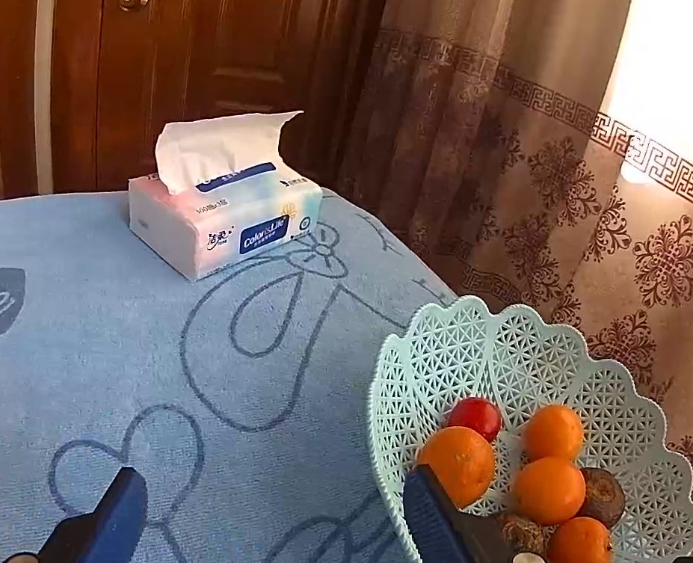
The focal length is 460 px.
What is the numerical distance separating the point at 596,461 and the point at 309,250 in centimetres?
26.3

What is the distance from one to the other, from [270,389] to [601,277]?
526 mm

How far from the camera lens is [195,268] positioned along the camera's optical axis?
11.59 inches

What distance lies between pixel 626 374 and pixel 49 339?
358 millimetres

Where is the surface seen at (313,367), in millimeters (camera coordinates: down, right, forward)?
(49, -19, 262)

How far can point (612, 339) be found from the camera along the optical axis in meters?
0.61

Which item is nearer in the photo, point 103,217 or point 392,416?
point 392,416

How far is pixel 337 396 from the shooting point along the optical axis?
249 mm

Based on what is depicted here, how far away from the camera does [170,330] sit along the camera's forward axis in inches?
10.02

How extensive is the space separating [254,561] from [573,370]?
0.23 m

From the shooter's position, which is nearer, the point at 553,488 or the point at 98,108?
the point at 553,488

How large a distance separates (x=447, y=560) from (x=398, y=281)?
291 mm

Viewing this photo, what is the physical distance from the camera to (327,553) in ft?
0.57

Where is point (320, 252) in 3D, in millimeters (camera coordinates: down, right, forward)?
(-23, -21, 368)

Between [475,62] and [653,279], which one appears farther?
[475,62]

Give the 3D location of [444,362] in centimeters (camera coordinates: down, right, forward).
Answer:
(4.5, 5.7, 25.9)

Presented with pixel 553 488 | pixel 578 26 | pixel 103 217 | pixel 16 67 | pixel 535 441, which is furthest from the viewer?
pixel 16 67

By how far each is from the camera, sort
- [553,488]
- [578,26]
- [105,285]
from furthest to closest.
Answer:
[578,26] → [105,285] → [553,488]

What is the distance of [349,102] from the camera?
1.18m

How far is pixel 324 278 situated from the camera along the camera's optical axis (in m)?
0.34

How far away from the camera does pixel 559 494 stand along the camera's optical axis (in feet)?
0.64

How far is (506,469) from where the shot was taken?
23.6 centimetres

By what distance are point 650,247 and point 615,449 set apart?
1.359ft
